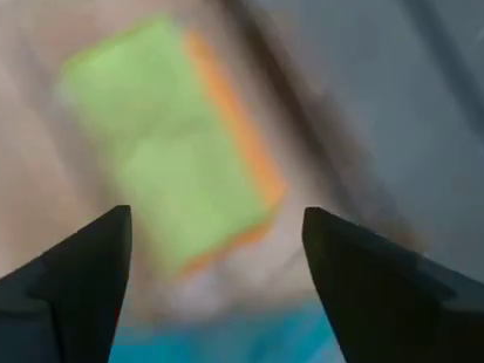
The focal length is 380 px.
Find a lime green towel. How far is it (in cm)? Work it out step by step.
Position in the image: (131, 87)
Edge pixels: (106, 41), (226, 244)
Span in the image = sqrt((226 - 106)^2 + (244 - 41)^2) = 236 px
Real span ≈ 14.6 cm
Distance from the camera = focal length * real span / span in the image = 380 * 14.6 / 236 = 23.5 cm
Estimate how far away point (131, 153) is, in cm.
24.2
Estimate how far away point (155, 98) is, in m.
0.237
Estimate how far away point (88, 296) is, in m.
0.072
